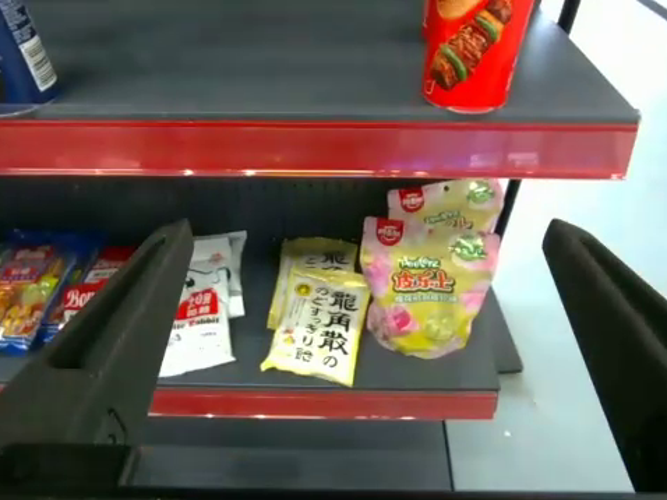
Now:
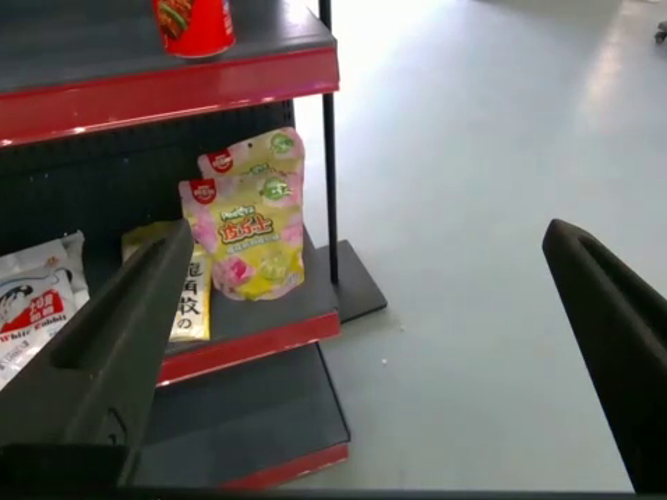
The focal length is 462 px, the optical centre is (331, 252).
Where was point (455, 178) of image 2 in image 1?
[633, 244]
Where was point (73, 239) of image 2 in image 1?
[237, 236]
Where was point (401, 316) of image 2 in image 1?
[536, 387]
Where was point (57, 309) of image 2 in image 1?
[213, 310]
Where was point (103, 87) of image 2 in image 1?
[353, 131]
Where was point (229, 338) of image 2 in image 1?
[370, 389]
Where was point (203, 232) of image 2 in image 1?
[375, 273]
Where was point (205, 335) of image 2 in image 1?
[349, 380]
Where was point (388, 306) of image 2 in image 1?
[523, 372]
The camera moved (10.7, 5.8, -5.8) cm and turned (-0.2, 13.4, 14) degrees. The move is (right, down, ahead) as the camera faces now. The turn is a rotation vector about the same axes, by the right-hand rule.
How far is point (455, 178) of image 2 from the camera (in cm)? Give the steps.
Same point in image 1: (633, 244)
Lens distortion: small
Without the rotation = (633, 244) rotated by (0.2, -13.4, -14) degrees = (489, 191)
Parallax in x = 489 - 455 = 34 px
Pixels from centre = 489 - 331 = 158 px
Depth = (focal length × move right - pixels from centre × move ahead) / parallax = (462 × 10.7 - 158 × (-5.8)) / 34 = (4943.4 - (-916.4)) / 34 = 5859.8 / 34 = 172.3 cm
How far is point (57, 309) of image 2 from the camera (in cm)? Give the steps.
Same point in image 1: (213, 310)
Lens distortion: small
Without the rotation = (213, 310) rotated by (0.2, -13.4, -14) degrees = (109, 357)
Parallax in x = 109 - 57 = 52 px
Pixels from centre = 109 - 331 = -222 px
Depth = (focal length × move right - pixels from centre × move ahead) / parallax = (462 × 10.7 - (-222) × (-5.8)) / 52 = (4943.4 - 1287.6) / 52 = 3655.8 / 52 = 70.3 cm
